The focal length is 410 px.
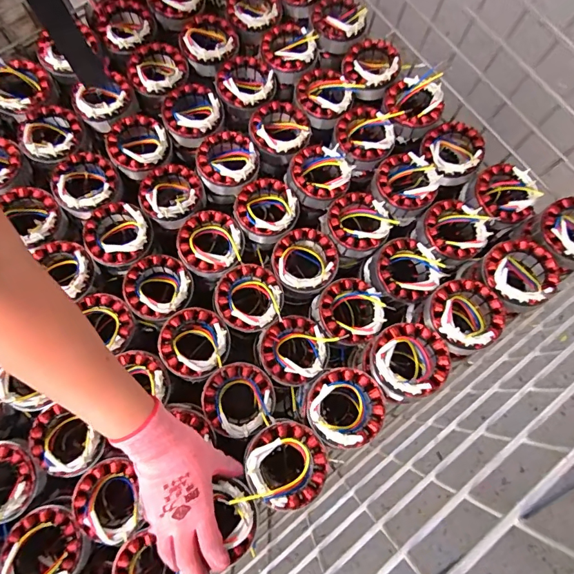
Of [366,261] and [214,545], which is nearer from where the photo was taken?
[214,545]

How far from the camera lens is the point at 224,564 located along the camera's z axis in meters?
0.395

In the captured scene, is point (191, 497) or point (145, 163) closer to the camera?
point (191, 497)

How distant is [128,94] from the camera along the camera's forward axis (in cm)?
59.4

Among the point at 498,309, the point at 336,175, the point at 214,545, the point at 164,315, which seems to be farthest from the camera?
the point at 336,175

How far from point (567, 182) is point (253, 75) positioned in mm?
455

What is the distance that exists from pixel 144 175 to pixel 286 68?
0.263m

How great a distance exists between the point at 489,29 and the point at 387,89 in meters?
0.154

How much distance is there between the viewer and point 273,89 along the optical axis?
0.603m

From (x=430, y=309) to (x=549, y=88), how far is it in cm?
28.2

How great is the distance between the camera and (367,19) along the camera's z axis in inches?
25.07

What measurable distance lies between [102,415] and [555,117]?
22.69 inches

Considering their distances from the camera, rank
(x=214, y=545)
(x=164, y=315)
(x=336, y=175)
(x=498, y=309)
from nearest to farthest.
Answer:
(x=214, y=545) < (x=498, y=309) < (x=164, y=315) < (x=336, y=175)

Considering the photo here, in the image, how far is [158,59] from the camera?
624mm

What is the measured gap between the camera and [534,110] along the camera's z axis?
502 mm

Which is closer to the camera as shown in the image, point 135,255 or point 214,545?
point 214,545

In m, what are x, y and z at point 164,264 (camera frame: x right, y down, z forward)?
(-0.164, -0.030, 0.552)

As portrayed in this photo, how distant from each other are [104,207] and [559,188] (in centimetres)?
59.5

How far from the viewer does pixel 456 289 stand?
498mm

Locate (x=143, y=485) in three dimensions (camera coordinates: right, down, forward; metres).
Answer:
(-0.139, 0.192, 0.401)

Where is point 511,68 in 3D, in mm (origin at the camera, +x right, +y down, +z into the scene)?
(271, -264, 499)

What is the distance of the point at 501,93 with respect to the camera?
529 millimetres

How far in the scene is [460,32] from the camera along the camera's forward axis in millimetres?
526
